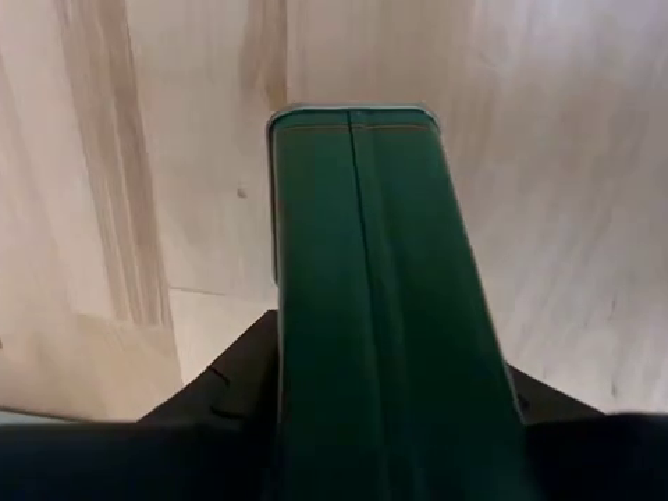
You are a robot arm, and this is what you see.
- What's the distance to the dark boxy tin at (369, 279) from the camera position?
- Approximately 2.9 inches.
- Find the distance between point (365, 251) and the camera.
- 3.0 inches.
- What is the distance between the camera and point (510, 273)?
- Close to 5.8 inches.
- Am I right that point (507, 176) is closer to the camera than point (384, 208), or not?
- no
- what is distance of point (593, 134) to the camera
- About 4.9 inches from the camera.
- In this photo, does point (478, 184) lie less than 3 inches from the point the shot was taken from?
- no
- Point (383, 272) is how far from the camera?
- Its depth is about 2.9 inches.
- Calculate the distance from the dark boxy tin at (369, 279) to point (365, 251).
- My estimate is 0.2 inches.
